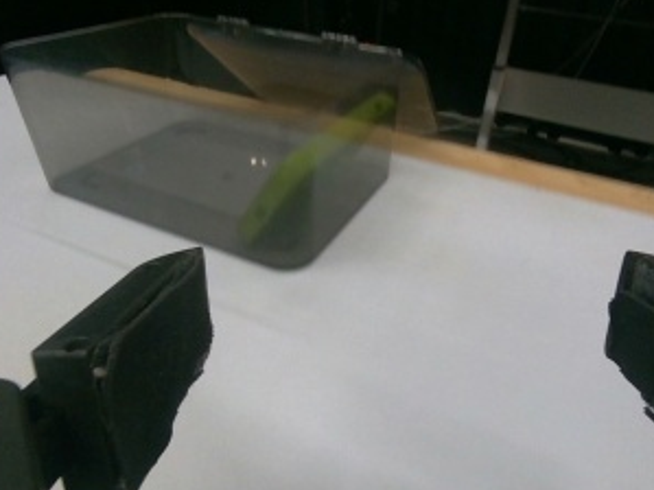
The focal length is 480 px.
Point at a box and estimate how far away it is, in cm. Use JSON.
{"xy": [211, 123], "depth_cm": 25.1}
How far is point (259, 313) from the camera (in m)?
0.263
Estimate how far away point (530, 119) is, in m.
1.783
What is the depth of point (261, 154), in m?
0.249
